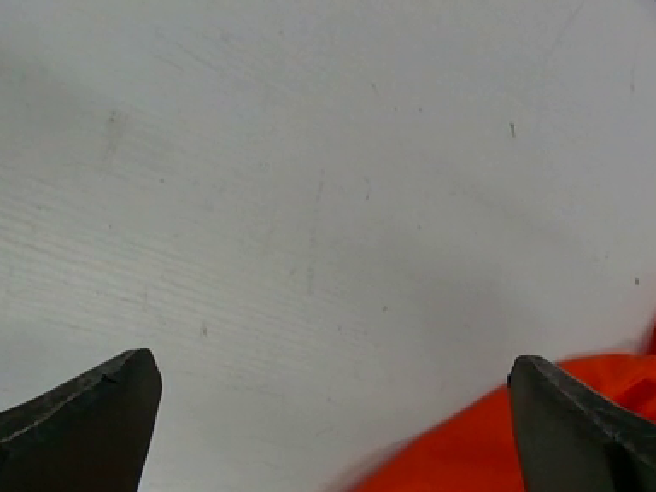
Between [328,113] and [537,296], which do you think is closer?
[328,113]

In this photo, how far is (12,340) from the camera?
0.256 metres

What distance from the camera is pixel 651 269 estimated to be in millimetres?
574

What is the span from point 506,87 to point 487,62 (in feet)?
0.077

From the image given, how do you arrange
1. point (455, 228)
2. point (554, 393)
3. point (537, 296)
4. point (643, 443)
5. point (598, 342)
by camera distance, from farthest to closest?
point (598, 342), point (537, 296), point (455, 228), point (554, 393), point (643, 443)

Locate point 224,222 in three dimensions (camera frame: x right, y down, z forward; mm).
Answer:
(-47, -10, 314)

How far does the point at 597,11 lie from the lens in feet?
1.723

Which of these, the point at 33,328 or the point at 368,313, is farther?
the point at 368,313

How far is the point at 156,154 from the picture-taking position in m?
0.295

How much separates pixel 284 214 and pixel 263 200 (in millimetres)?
13

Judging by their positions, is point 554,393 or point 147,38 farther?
point 147,38

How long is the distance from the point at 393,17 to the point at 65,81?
0.191 meters

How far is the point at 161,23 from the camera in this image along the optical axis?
298mm

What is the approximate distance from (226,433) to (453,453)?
0.470 ft

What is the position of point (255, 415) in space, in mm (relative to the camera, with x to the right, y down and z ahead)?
(-35, 82, 321)

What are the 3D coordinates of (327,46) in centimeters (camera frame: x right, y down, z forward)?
(0.0, -10.3, 35.5)

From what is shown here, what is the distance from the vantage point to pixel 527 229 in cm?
46.1

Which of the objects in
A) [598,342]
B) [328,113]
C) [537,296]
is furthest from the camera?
[598,342]

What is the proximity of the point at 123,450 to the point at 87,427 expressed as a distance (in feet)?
0.062

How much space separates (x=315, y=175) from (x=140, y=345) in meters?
0.124

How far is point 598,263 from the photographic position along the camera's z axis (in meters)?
0.520

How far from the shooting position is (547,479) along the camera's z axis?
117mm

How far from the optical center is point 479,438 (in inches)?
15.58
